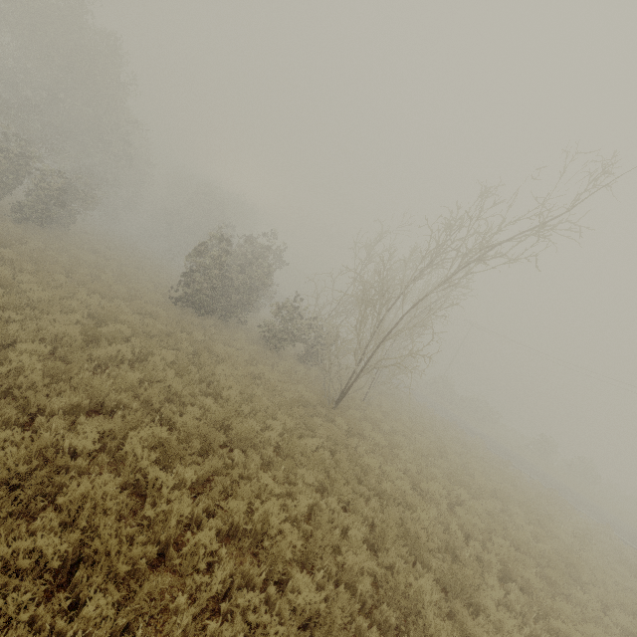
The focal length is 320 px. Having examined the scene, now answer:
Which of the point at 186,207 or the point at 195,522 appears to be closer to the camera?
the point at 195,522

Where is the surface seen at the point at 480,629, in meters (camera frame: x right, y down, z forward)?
(2.57, 4.94, 5.06)

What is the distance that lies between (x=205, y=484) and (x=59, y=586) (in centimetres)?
271

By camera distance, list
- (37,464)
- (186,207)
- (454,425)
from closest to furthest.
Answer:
(37,464) → (454,425) → (186,207)

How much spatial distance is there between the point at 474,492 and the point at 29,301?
1658 cm

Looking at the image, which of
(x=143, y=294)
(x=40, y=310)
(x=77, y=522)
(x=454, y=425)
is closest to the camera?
(x=77, y=522)

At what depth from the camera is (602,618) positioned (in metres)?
8.55

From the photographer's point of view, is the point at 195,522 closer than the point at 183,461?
Yes

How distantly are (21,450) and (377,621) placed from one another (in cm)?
557

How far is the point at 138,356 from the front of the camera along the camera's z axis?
975 cm

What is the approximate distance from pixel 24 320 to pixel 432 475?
13697 millimetres

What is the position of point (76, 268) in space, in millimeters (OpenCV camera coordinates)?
(-11688, -2424, 15359)

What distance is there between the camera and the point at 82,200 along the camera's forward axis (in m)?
23.8

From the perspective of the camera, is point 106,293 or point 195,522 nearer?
point 195,522

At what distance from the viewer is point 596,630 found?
696cm

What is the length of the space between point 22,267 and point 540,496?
25412mm

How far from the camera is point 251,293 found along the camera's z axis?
2166 centimetres

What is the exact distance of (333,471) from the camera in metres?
8.34

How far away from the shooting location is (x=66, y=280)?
1241 cm

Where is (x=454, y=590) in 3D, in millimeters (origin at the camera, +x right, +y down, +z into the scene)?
(2669, 5348, 6258)

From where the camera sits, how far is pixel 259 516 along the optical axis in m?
5.29

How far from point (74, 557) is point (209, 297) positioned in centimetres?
1619
